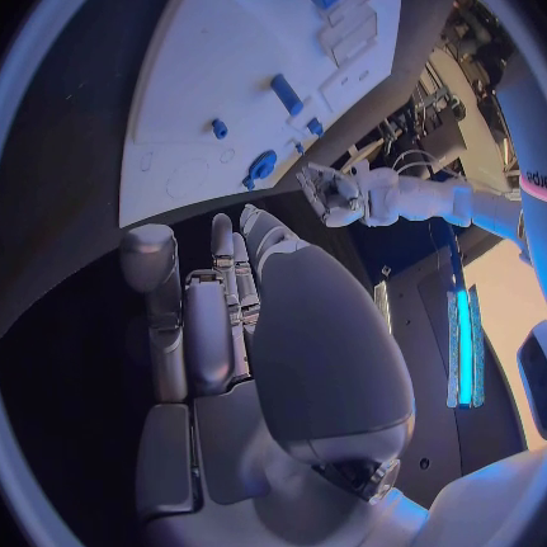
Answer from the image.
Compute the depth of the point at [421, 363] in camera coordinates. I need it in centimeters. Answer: 138.2 centimeters
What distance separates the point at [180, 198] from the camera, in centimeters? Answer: 22.9 centimeters
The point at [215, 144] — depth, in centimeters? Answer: 18.5 centimeters
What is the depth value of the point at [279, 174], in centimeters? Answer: 42.5 centimeters
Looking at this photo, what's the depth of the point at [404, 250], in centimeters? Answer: 251.7 centimeters
